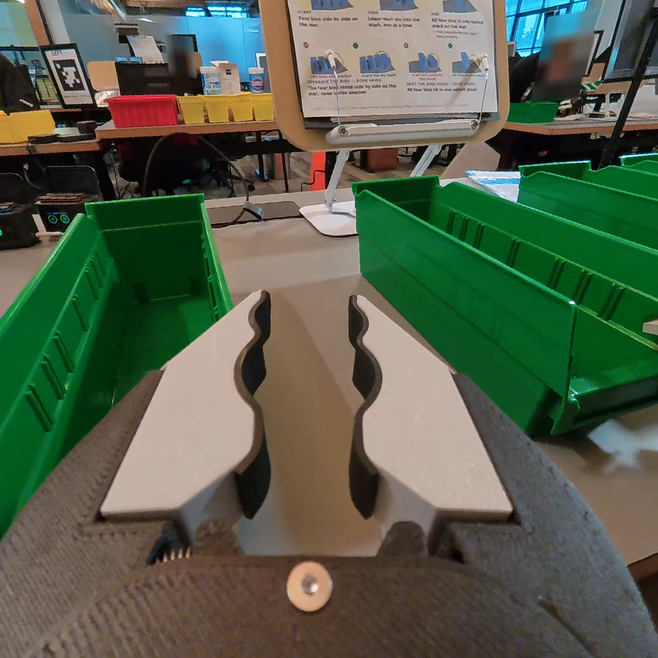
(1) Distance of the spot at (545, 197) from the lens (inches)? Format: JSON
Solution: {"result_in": 17.6}
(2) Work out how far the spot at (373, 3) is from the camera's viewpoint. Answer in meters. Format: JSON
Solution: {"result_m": 0.471}
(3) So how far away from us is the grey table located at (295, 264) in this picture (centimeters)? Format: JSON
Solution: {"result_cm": 47.4}
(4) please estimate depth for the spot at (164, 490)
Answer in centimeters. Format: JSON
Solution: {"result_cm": 6.5}
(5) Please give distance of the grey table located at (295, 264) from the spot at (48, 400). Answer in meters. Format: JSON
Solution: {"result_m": 0.331}
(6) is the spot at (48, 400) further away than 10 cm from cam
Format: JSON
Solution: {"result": true}
